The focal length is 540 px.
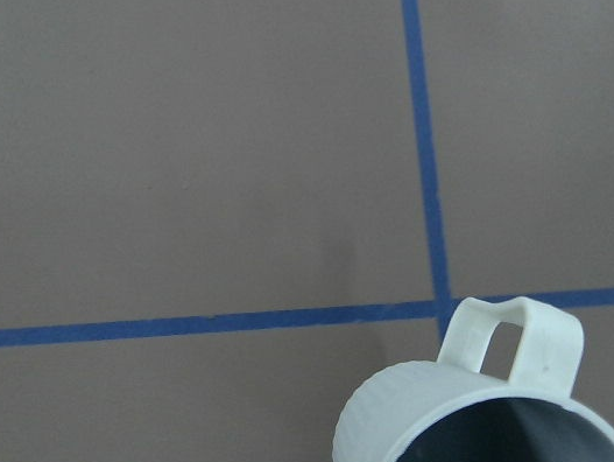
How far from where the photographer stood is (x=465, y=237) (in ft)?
1.03

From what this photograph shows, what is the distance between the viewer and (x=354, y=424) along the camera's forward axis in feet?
0.62

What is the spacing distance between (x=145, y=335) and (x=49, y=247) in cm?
7.7

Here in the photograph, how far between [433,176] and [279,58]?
11.9 cm

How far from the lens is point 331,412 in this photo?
30.1 cm

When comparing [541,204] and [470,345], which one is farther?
[541,204]

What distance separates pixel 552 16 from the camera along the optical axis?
1.103ft

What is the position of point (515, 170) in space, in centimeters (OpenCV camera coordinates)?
(12.4, -3.6, 32.1)

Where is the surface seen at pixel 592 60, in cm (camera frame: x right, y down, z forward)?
(17.6, -10.5, 33.1)

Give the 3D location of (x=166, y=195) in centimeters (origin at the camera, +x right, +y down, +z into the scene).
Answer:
(-8.3, -2.1, 32.3)

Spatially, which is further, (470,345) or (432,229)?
(432,229)

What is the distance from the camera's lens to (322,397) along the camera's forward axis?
30.2 centimetres

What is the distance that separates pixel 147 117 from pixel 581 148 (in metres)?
0.26

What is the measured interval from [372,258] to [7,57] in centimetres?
25.4

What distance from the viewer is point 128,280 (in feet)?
1.03

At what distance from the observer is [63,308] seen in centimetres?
31.3

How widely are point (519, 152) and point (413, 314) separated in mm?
117

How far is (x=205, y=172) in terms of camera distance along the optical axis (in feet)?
1.06

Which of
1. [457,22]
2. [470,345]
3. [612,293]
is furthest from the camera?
[457,22]

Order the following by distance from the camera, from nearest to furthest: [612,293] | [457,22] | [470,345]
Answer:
[470,345] → [612,293] → [457,22]

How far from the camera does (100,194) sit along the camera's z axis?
0.32 meters

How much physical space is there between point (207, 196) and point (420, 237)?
5.00 inches
